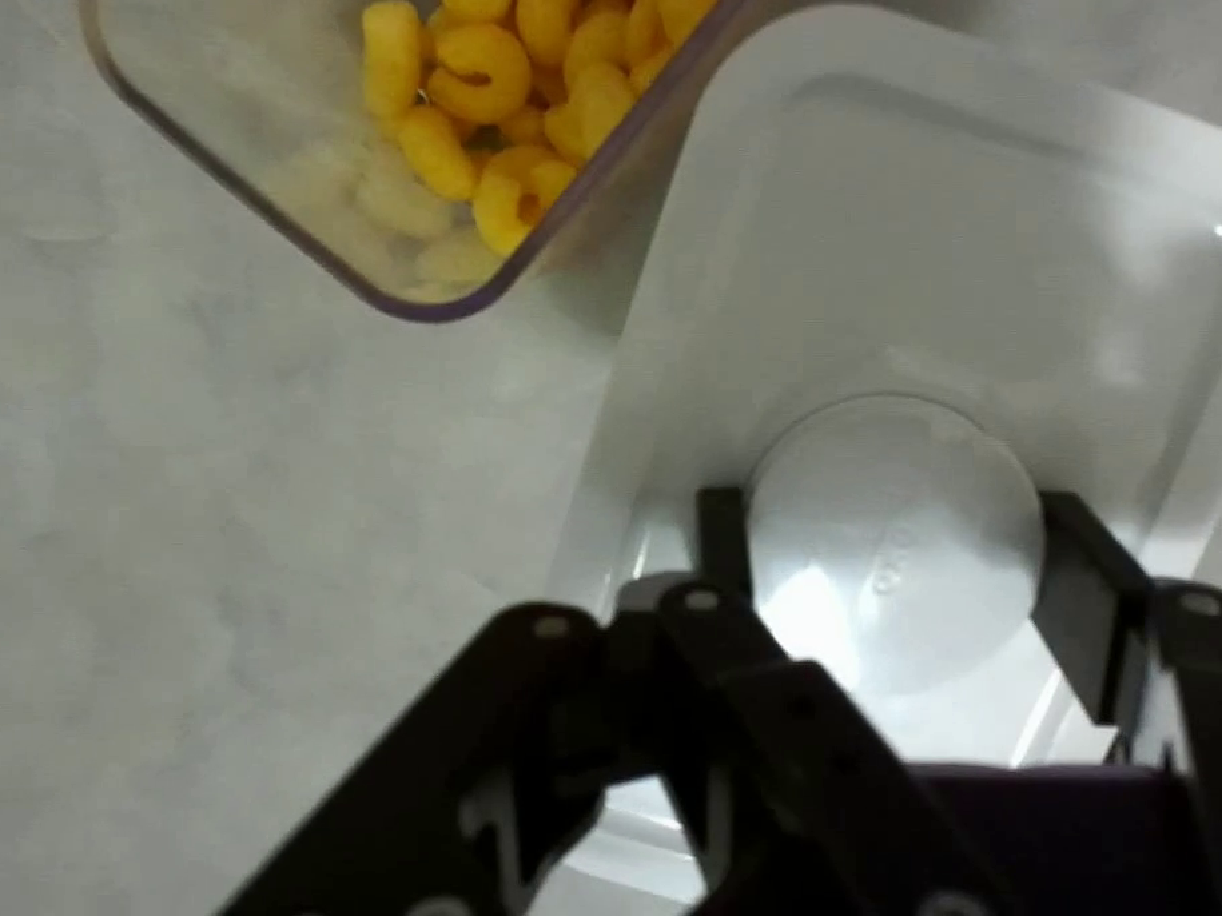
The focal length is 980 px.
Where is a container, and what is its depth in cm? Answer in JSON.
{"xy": [221, 32], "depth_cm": 34.1}
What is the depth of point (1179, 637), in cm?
11.7
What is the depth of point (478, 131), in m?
0.320
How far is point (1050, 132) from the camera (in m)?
0.157
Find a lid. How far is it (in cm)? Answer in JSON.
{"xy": [975, 283], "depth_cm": 16.7}
